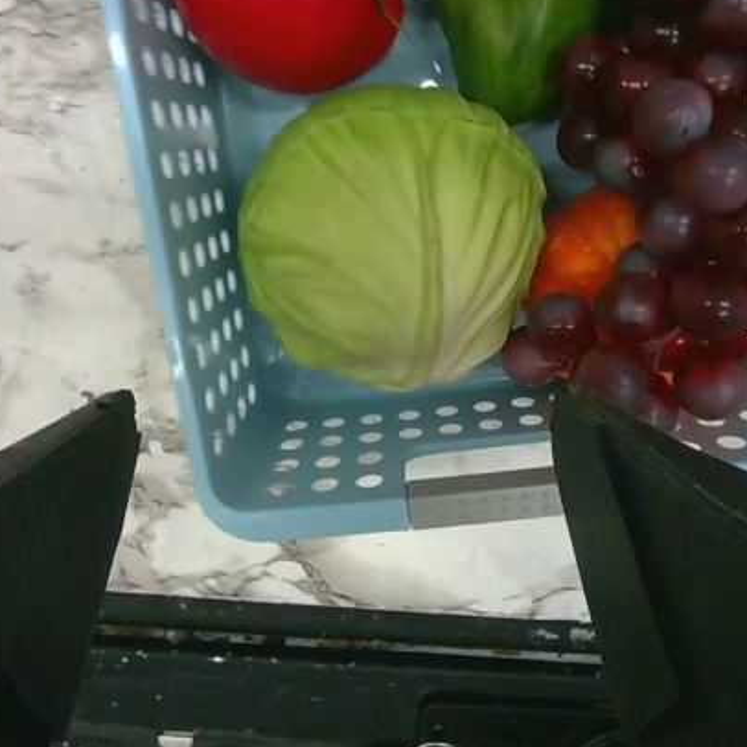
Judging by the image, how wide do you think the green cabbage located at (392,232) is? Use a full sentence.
The real-world width of the green cabbage located at (392,232) is close to 0.09 meters.
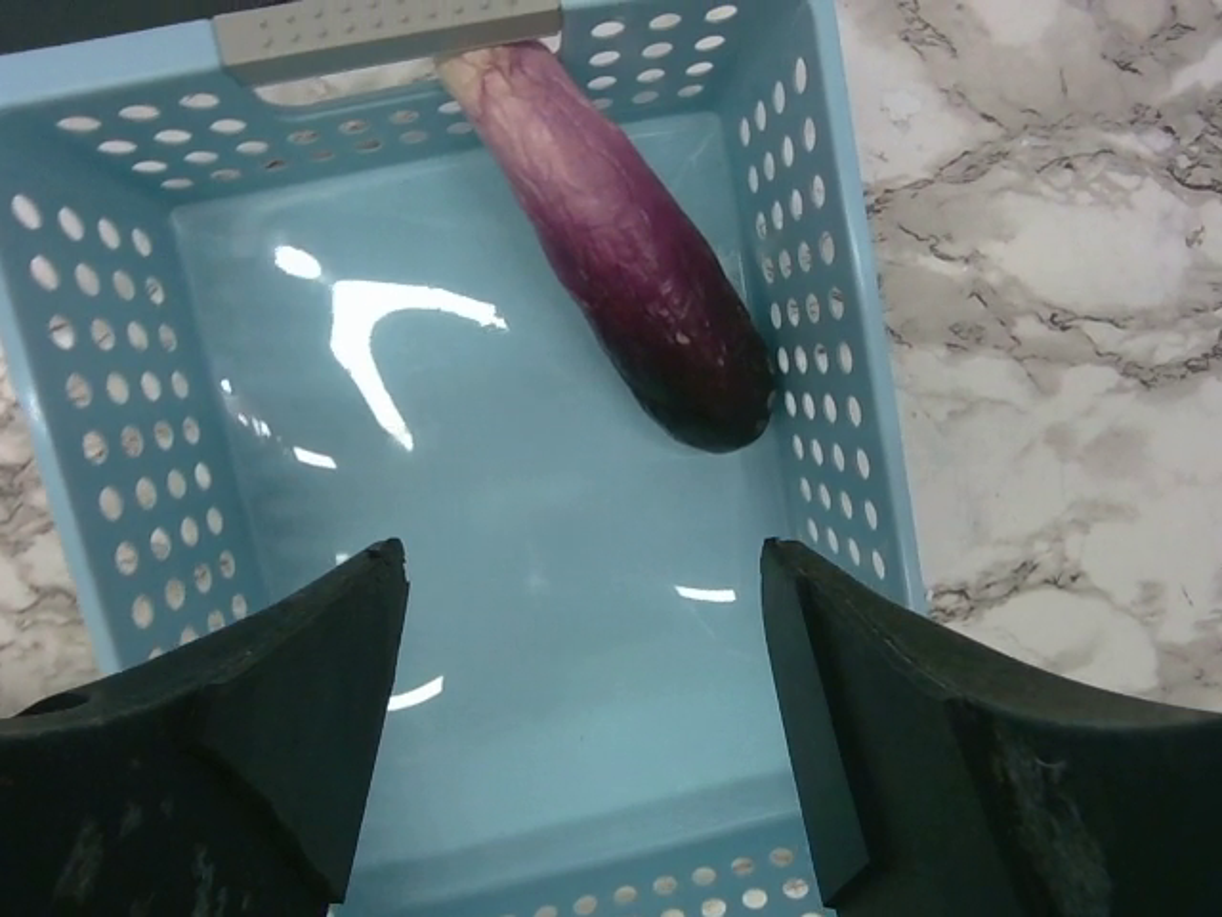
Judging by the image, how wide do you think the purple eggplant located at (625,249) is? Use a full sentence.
The real-world width of the purple eggplant located at (625,249) is close to 0.04 meters.
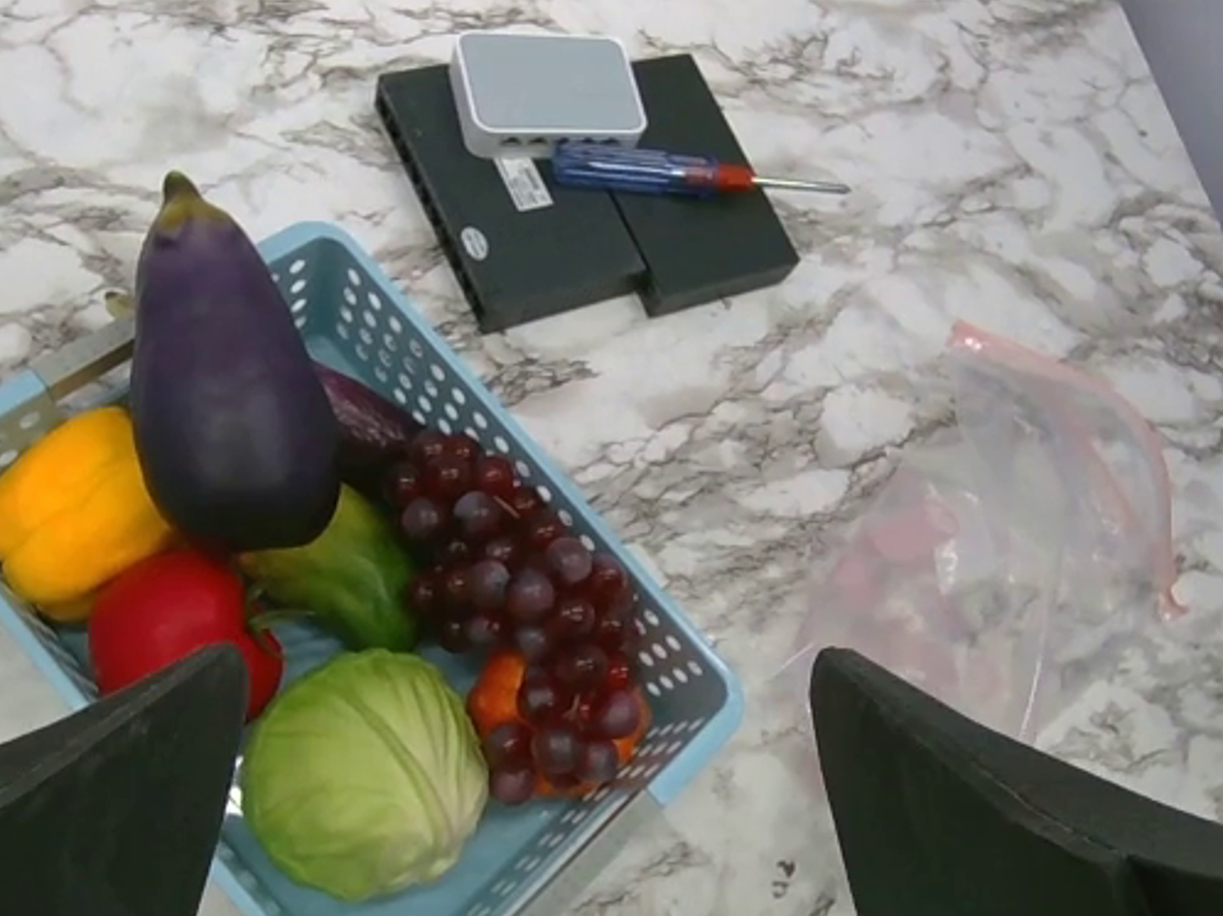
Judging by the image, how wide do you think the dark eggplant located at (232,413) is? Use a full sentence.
The real-world width of the dark eggplant located at (232,413) is close to 0.06 meters.
